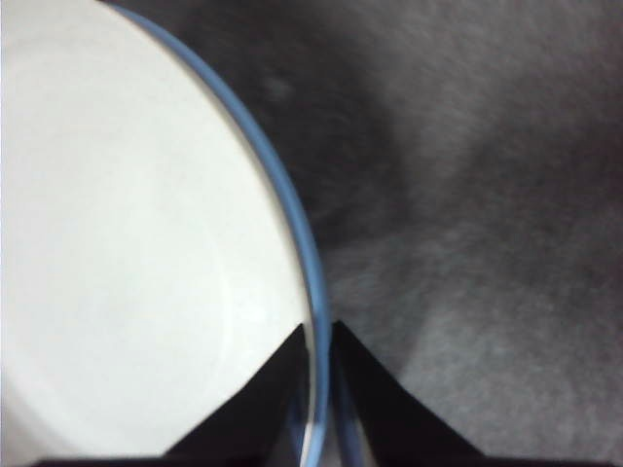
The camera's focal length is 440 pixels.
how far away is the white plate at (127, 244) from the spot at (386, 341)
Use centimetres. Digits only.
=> 9.7
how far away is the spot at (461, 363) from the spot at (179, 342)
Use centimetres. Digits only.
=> 9.6
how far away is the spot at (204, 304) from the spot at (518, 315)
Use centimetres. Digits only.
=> 9.9
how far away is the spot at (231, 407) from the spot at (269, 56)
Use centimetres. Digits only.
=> 10.4
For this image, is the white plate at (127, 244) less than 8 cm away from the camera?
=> No.
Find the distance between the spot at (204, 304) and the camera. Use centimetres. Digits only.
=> 15.0
